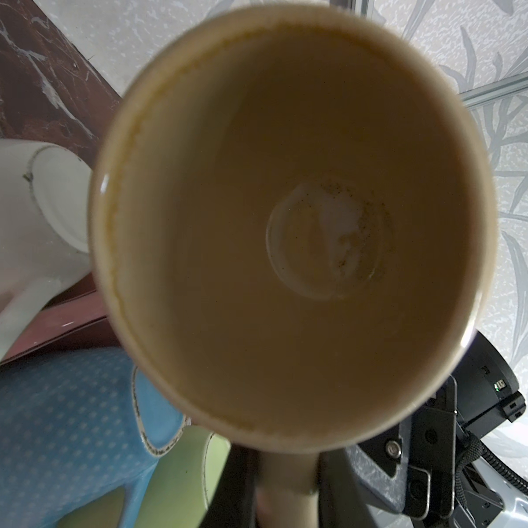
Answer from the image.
If the image were wrongly displayed as its mirror image, which way would one look from the green mug near 186,475 to find the blue flowered mug near 66,430, left or right?

right

If I slice the image with a vertical cut through the gripper, which piece, right or left, would not contain the blue flowered mug near 66,430?

right

